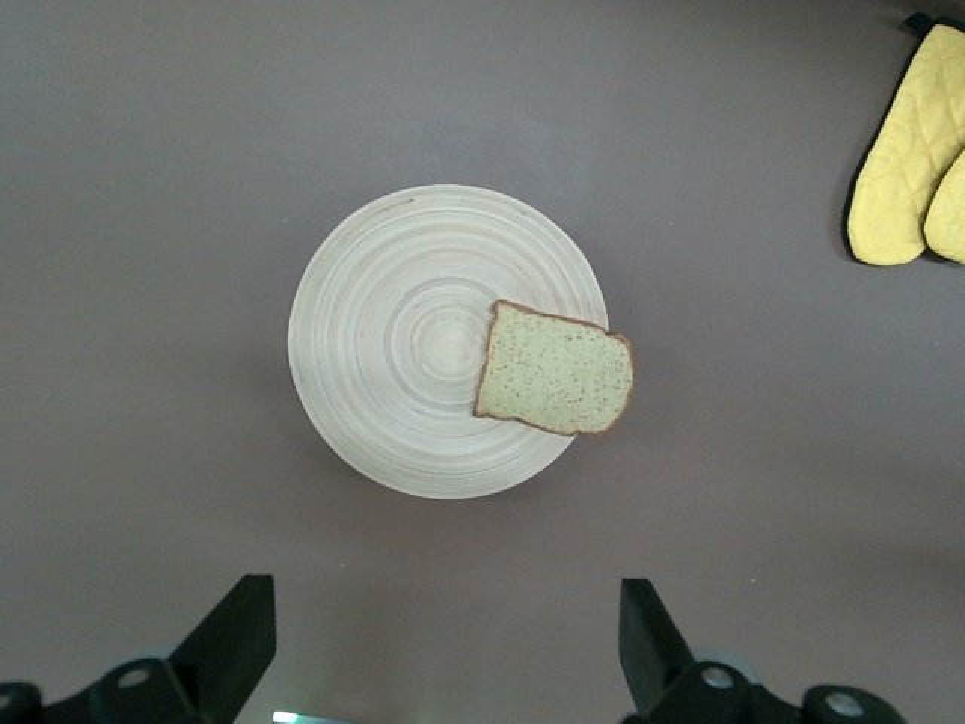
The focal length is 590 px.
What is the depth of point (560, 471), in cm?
62.0
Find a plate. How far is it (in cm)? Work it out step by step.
Position in the image: (400, 287)
Endpoints: (396, 489), (488, 191)
Apparent size = √((488 − 396)² + (489 − 191)²) = 312 px
Real size ≈ 29.6 cm
Distance = focal length × real size / apparent size = 590 × 29.6 / 312 = 56.0 cm
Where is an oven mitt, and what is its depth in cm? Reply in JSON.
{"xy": [920, 142], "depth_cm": 55.6}
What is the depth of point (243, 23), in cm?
51.4
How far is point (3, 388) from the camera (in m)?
0.562
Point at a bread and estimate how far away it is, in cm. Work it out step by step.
Position in the image: (558, 376)
Endpoints: (486, 357), (630, 389)
Apparent size = √((630 − 486)² + (389 − 357)²) = 148 px
Real size ≈ 13.8 cm
Distance = focal length × real size / apparent size = 590 × 13.8 / 148 = 55.0 cm
